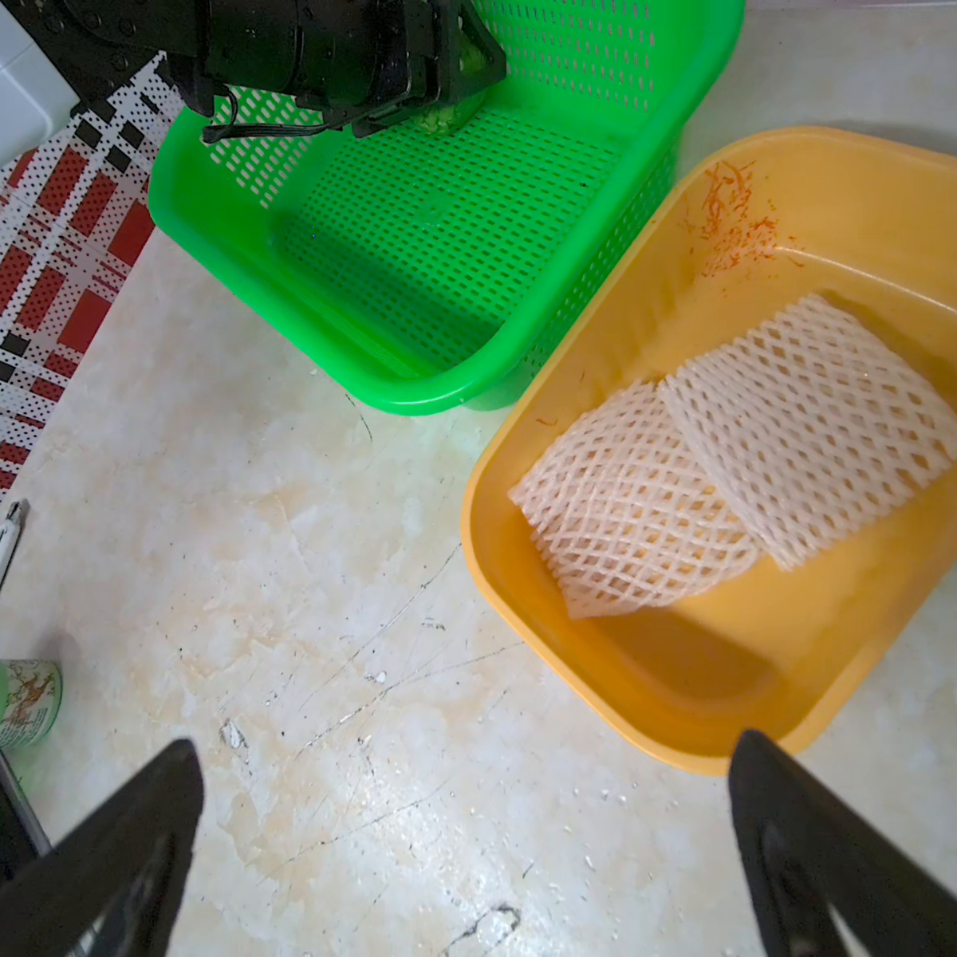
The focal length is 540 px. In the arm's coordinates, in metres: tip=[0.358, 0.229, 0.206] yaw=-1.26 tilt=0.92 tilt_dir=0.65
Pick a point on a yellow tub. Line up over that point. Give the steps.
Yellow tub: at (885, 217)
Spot straight below the gripper: (618, 730)
Gap right in the picture: about 0.144 m
Gap up in the picture: about 0.200 m
Picture right, in the arm's axes = (cos(yaw), sin(yaw)) = (cos(-1.26), sin(-1.26)) = (0.306, -0.952)
Picture up, in the arm's axes = (-sin(yaw), cos(yaw)) = (0.952, 0.306)
Move = gap right * picture right + gap up * picture up = 0.144 * (0.306, -0.952) + 0.200 * (0.952, 0.306) = (0.234, -0.076) m
New position = tip + move = (0.358, 0.229) + (0.234, -0.076) = (0.592, 0.153) m
Distance to move = sqrt(0.234^2 + (-0.076)^2) = 0.246 m
Lined up before the move (within 0.02 m)? 0.246 >= 0.02, so no
